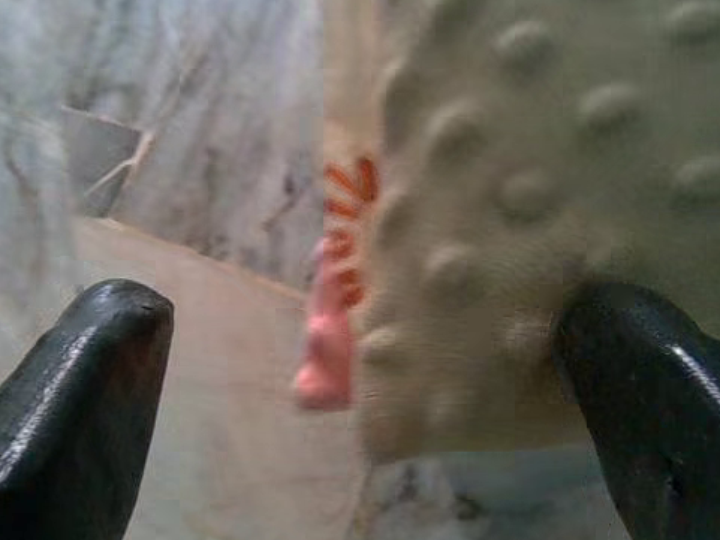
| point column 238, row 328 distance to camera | 53.7 cm |
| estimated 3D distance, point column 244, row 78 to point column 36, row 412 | 60.7 cm |
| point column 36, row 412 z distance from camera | 6.1 cm |
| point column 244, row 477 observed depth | 49.3 cm |
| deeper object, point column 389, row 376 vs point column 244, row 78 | Point column 244, row 78 |
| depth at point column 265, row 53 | 63.1 cm |
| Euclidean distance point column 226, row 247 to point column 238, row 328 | 7.9 cm |
